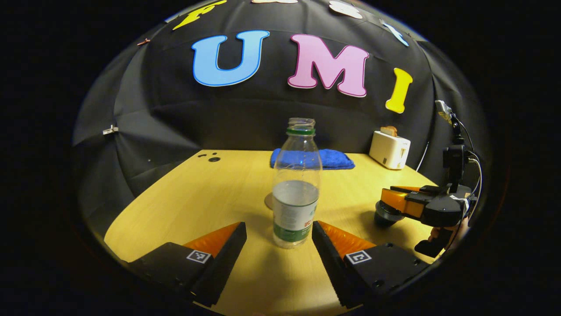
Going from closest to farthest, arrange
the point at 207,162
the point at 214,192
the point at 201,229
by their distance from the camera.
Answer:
the point at 201,229 → the point at 214,192 → the point at 207,162

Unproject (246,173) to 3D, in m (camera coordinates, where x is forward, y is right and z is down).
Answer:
(0.478, -0.130, 0.050)

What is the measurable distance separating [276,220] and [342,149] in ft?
2.025

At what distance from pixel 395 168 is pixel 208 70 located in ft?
3.230

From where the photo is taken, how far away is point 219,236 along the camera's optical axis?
10.3 cm

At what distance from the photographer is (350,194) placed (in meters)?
0.382

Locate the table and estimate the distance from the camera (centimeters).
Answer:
(210, 198), 33.3 centimeters

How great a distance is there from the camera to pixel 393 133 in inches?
21.48

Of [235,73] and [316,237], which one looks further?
[235,73]

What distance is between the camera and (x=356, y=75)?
1.497 feet

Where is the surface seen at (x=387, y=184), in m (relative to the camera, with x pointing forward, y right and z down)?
(0.424, 0.395, 0.102)

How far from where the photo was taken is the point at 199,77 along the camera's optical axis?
404 mm

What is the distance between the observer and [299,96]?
0.522 metres

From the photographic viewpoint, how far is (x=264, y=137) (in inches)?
24.67

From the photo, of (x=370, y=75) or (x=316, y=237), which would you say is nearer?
(x=316, y=237)

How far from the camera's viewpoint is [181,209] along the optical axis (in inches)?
10.45

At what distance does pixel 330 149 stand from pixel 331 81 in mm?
369

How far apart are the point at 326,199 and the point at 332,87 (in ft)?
1.634
